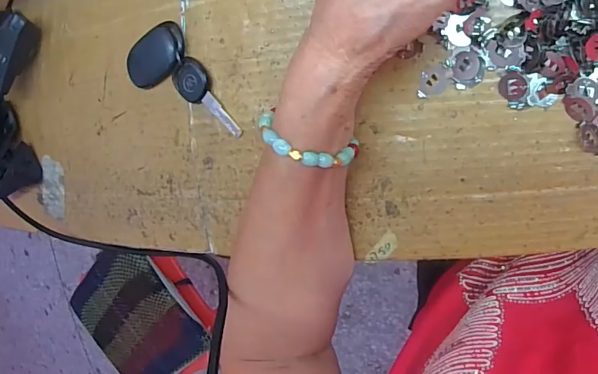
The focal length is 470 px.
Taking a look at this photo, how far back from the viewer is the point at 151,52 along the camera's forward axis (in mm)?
325

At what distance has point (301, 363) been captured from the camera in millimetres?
307

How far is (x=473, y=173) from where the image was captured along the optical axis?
0.861 ft

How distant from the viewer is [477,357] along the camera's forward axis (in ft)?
0.784

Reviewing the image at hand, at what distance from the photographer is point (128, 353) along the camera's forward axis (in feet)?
2.773

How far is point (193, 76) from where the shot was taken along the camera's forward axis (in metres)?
0.312

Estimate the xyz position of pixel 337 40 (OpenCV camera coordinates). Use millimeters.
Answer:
(15, -63, 197)

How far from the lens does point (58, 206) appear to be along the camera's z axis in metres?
0.420

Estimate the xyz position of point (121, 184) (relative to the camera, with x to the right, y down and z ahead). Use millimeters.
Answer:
(-154, 2, 378)

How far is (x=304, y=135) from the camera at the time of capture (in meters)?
0.223

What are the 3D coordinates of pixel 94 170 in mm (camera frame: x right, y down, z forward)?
(-186, -7, 388)

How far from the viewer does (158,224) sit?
0.369m
